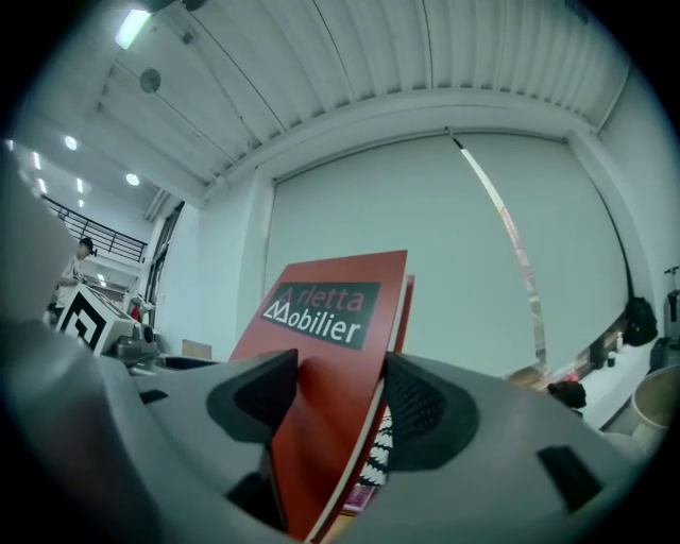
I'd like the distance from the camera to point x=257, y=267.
Approx. 1.144 m.
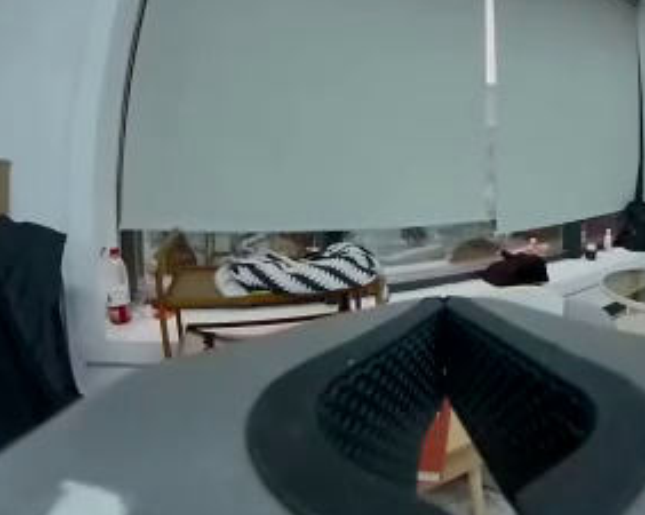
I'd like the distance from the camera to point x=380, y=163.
Approx. 1.536 m.
